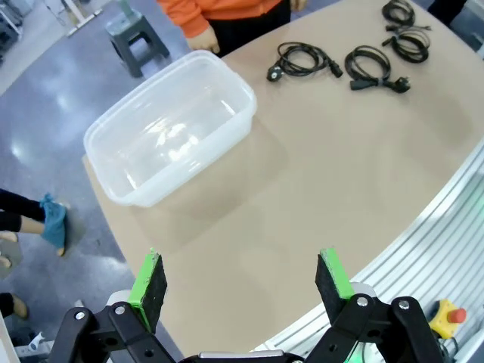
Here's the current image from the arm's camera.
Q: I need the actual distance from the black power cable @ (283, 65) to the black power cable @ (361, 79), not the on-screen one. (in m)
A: roughly 0.196 metres
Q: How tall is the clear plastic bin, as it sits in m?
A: roughly 0.119 metres
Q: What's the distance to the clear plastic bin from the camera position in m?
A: roughly 0.610 metres
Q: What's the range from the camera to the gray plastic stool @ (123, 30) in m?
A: roughly 1.532 metres
